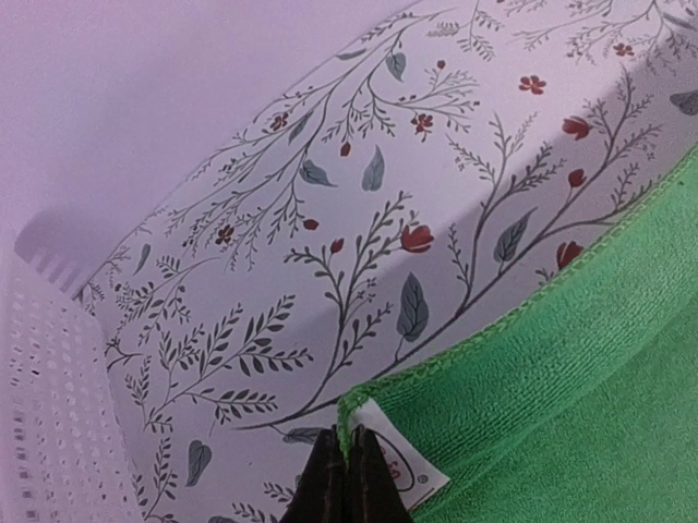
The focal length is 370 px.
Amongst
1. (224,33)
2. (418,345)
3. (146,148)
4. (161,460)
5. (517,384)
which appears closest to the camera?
(517,384)

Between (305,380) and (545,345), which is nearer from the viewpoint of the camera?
(545,345)

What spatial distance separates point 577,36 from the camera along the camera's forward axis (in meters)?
0.180

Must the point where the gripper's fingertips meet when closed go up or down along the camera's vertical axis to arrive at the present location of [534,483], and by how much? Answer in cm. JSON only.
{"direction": "down", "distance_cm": 3.2}

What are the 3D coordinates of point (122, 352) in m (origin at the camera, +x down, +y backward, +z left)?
(0.073, -0.242, 0.169)

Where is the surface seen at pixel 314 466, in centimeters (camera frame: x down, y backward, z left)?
(4.6, -7.2, 0.7)

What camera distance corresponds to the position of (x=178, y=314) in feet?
0.749

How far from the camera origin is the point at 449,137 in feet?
0.629

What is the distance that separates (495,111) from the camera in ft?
0.609

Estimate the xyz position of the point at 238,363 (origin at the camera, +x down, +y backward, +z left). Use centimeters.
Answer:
(5.9, -19.3, 5.9)

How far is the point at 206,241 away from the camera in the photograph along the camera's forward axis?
0.242 m

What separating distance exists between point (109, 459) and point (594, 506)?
257mm

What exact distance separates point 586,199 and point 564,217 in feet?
0.048

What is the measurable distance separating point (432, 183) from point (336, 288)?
0.073 meters

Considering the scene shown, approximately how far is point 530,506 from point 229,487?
147 millimetres

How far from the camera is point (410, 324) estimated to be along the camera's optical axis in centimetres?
16.3

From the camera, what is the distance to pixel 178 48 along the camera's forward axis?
8.17 inches

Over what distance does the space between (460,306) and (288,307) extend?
89mm

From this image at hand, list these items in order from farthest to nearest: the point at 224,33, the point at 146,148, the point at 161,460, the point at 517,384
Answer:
the point at 146,148 → the point at 224,33 → the point at 161,460 → the point at 517,384

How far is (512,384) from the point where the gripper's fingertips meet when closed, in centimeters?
6.1

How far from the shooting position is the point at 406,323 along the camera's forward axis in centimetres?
16.4

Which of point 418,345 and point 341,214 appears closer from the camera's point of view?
point 418,345

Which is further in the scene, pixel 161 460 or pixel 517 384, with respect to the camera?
pixel 161 460

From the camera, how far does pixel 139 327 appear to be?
24.2 centimetres

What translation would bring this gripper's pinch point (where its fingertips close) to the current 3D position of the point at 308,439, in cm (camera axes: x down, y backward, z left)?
(3.5, -6.7, 1.8)

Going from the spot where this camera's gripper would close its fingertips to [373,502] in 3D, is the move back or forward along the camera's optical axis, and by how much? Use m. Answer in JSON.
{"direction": "back", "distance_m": 0.034}

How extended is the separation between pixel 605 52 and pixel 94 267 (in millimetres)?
441
